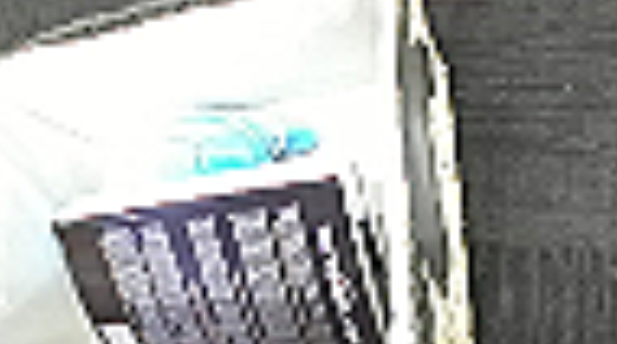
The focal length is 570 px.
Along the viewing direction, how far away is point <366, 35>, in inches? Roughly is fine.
I'd say 17 inches.
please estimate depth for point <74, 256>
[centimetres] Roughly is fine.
The depth is 46 centimetres.
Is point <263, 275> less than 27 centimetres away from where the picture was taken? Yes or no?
No.
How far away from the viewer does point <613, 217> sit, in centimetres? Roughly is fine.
It's about 42 centimetres away.
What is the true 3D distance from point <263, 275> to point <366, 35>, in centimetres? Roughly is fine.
Straight line: 20 centimetres.
